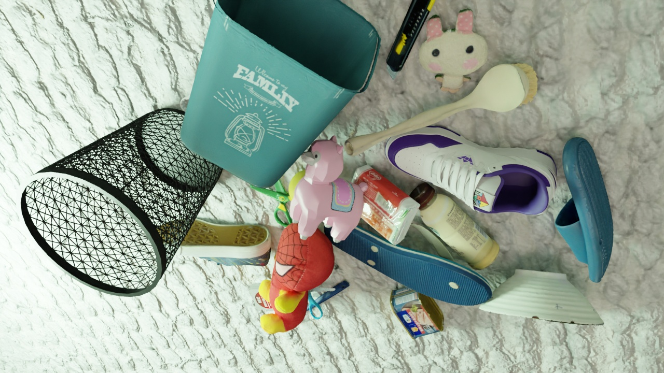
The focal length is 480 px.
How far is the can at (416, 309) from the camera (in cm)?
86.1
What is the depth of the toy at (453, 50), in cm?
61.9
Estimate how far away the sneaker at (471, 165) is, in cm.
66.6
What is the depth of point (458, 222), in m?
0.718
